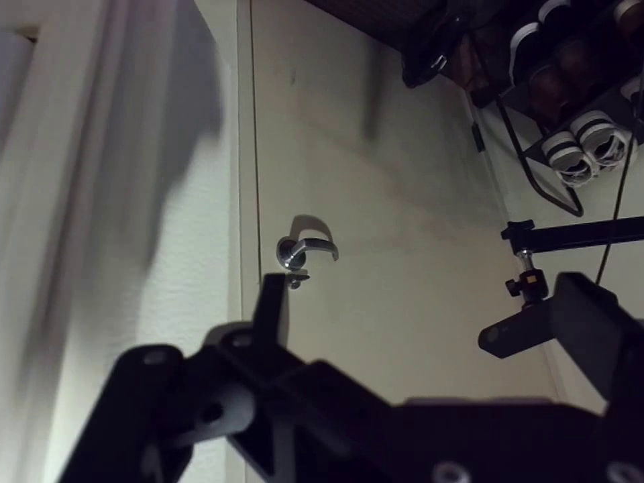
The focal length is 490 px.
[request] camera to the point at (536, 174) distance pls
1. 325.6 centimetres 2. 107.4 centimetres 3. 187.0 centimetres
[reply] 3
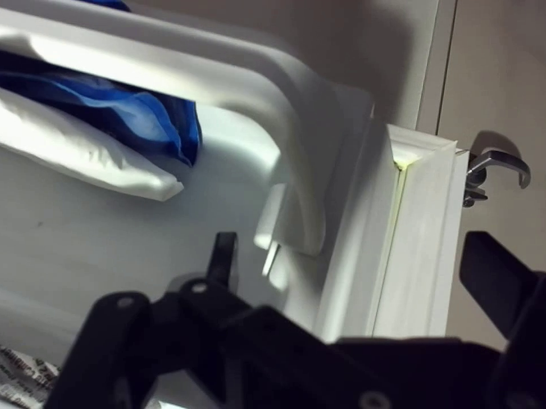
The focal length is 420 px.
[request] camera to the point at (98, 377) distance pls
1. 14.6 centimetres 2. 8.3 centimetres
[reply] 2
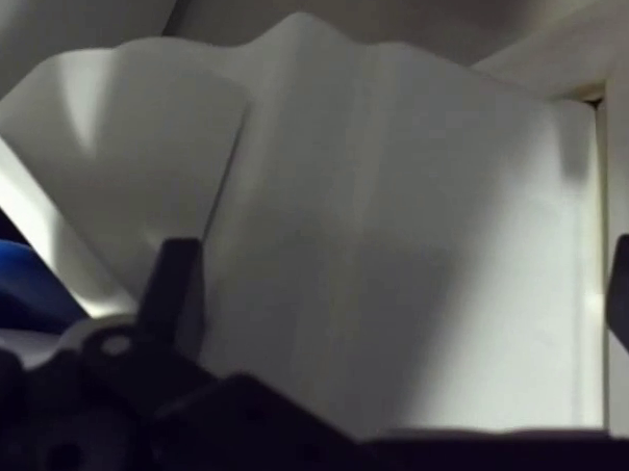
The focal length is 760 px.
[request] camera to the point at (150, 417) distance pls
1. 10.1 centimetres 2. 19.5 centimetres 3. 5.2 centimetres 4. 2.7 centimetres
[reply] 1
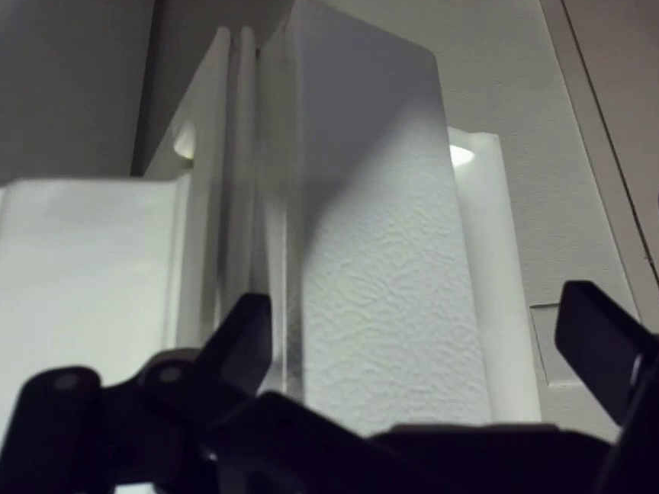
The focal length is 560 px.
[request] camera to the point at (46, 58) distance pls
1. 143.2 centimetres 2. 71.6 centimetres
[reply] 2
